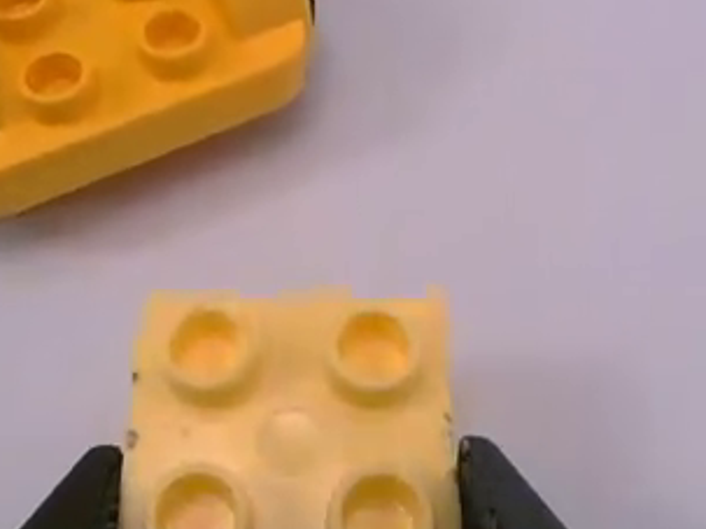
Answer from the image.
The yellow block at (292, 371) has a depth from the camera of 9.3 centimetres.
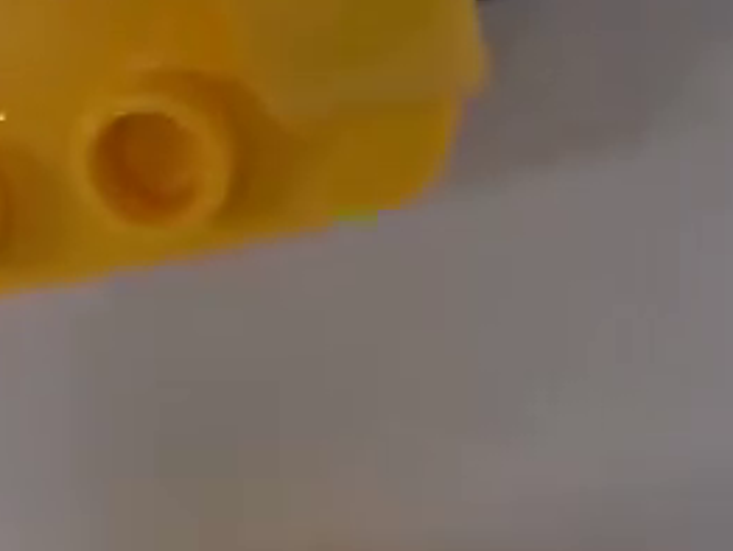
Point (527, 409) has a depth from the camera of 9.7 centimetres.
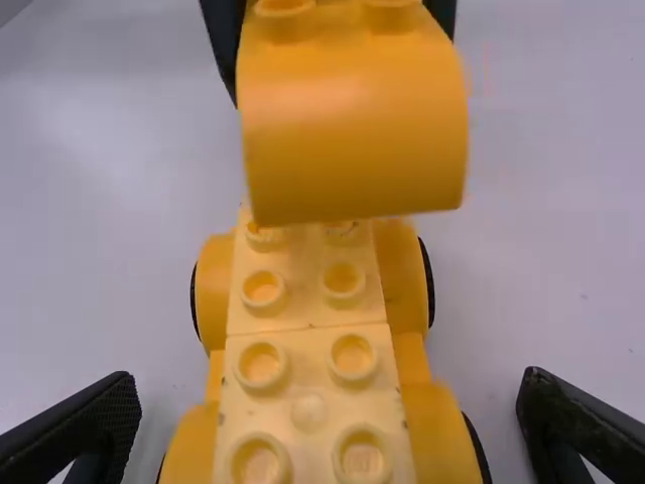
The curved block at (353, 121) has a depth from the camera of 5.3 centimetres.
